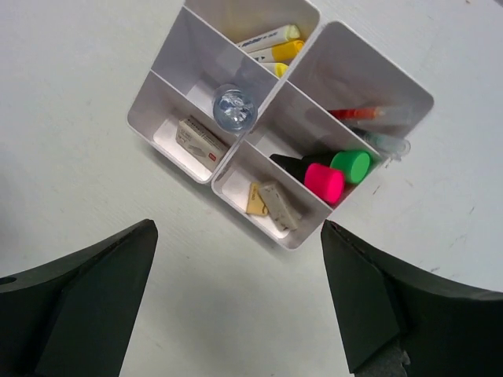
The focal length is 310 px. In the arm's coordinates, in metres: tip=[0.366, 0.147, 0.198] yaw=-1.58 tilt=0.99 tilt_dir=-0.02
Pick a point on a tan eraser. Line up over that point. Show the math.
Tan eraser: pixel (255, 207)
Where the gripper would land: (242, 225)
Gap right in the image ~ 0.015 m
Gap up in the image ~ 0.018 m
Image right, in the arm's axes = (cos(yaw), sin(yaw)) = (cos(-1.58), sin(-1.58)) = (-0.009, -1.000)
Image up, in the arm's axes = (-sin(yaw), cos(yaw)) = (1.000, -0.009)
Move = gap right * image right + gap up * image up = 0.015 * (-0.009, -1.000) + 0.018 * (1.000, -0.009) = (0.018, -0.015) m
Goal = tip + move = (0.366, 0.147) + (0.018, -0.015) = (0.384, 0.132) m
Length of the move = sqrt(0.018**2 + (-0.015)**2) = 0.023 m
Lined up before the move (within 0.02 m)? 0.023 >= 0.02, so no
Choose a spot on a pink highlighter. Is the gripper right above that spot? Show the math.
Pink highlighter: pixel (322, 180)
Where the gripper would land: (242, 225)
Gap right in the image ~ 0.063 m
Gap up in the image ~ 0.036 m
Image right, in the arm's axes = (cos(yaw), sin(yaw)) = (cos(-1.58), sin(-1.58)) = (-0.009, -1.000)
Image up, in the arm's axes = (-sin(yaw), cos(yaw)) = (1.000, -0.009)
Move = gap right * image right + gap up * image up = 0.063 * (-0.009, -1.000) + 0.036 * (1.000, -0.009) = (0.035, -0.063) m
Goal = tip + move = (0.366, 0.147) + (0.035, -0.063) = (0.401, 0.084) m
Length of the move = sqrt(0.035**2 + (-0.063)**2) = 0.072 m
Lined up (within 0.02 m)? 0.072 >= 0.02, so no
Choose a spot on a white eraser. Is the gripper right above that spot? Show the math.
White eraser: pixel (284, 215)
Where the gripper would land: (242, 225)
Gap right in the image ~ 0.043 m
Gap up in the image ~ 0.010 m
Image right, in the arm's axes = (cos(yaw), sin(yaw)) = (cos(-1.58), sin(-1.58)) = (-0.009, -1.000)
Image up, in the arm's axes = (-sin(yaw), cos(yaw)) = (1.000, -0.009)
Move = gap right * image right + gap up * image up = 0.043 * (-0.009, -1.000) + 0.010 * (1.000, -0.009) = (0.010, -0.043) m
Goal = tip + move = (0.366, 0.147) + (0.010, -0.043) = (0.376, 0.104) m
Length of the move = sqrt(0.010**2 + (-0.043)**2) = 0.044 m
Lined up (within 0.02 m)? 0.044 >= 0.02, so no
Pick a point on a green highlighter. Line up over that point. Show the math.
Green highlighter: pixel (354, 162)
Where the gripper would land: (242, 225)
Gap right in the image ~ 0.085 m
Gap up in the image ~ 0.048 m
Image right, in the arm's axes = (cos(yaw), sin(yaw)) = (cos(-1.58), sin(-1.58)) = (-0.009, -1.000)
Image up, in the arm's axes = (-sin(yaw), cos(yaw)) = (1.000, -0.009)
Move = gap right * image right + gap up * image up = 0.085 * (-0.009, -1.000) + 0.048 * (1.000, -0.009) = (0.047, -0.085) m
Goal = tip + move = (0.366, 0.147) + (0.047, -0.085) = (0.413, 0.062) m
Length of the move = sqrt(0.047**2 + (-0.085)**2) = 0.097 m
Lined up before the move (within 0.02 m)? 0.097 >= 0.02, so no
